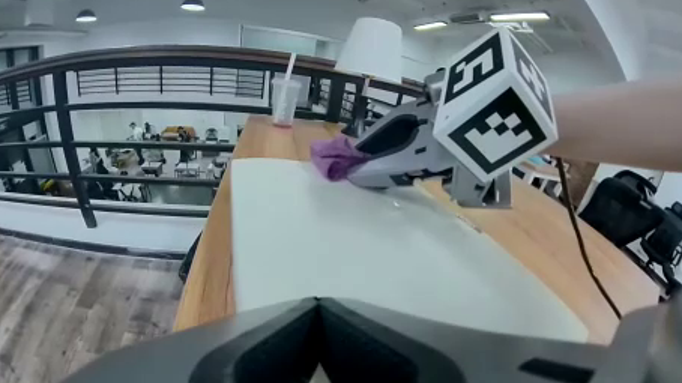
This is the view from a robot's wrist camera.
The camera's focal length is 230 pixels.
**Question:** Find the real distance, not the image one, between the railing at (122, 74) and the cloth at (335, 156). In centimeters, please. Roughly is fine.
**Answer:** 733 centimeters

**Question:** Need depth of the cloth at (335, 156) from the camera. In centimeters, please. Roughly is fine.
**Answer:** 25 centimeters

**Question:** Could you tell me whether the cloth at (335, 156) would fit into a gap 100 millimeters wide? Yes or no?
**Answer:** yes

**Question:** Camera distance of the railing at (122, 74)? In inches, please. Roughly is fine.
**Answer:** 182 inches

